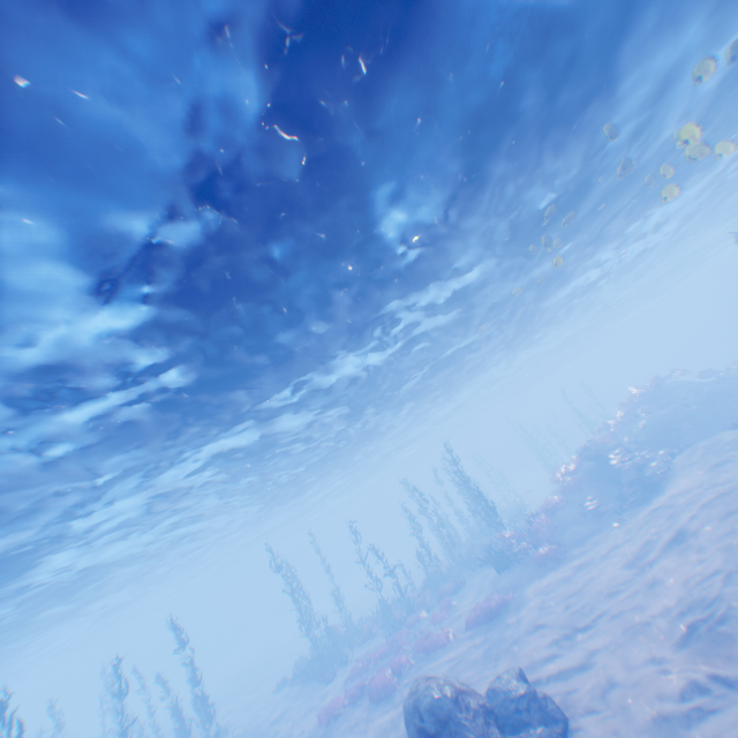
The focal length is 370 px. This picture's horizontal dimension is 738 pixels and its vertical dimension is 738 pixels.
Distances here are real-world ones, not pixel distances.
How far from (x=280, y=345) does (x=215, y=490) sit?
585 inches

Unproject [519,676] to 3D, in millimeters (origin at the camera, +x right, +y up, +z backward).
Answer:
(4129, -8432, -10125)

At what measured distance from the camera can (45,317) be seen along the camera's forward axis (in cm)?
741

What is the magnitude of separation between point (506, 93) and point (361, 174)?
3.97m

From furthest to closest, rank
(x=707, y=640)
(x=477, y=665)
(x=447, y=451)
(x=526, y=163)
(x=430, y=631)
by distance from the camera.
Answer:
(x=447, y=451) > (x=430, y=631) > (x=477, y=665) > (x=526, y=163) > (x=707, y=640)

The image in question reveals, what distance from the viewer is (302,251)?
31.4ft

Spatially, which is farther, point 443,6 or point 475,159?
point 475,159

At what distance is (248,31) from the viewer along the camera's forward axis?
17.4 feet

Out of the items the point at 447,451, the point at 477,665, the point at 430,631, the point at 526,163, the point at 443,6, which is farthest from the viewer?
the point at 447,451

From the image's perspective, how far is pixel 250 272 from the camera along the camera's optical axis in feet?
30.4

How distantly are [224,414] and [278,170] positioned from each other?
10483 mm

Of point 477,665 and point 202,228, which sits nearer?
point 202,228

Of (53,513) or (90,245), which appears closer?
(90,245)

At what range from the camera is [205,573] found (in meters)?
56.8

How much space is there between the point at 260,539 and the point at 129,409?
5110 cm

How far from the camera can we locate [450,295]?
1675 centimetres

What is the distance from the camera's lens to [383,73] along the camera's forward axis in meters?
6.80

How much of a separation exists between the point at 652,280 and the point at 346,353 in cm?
4372

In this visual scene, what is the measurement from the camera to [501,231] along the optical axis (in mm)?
14141

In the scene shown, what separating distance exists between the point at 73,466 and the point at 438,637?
675 inches

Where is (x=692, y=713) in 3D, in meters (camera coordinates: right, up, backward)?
(6.25, -6.65, -7.13)

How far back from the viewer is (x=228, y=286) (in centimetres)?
927

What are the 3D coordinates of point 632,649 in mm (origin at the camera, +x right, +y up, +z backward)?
(6934, -7389, -9711)
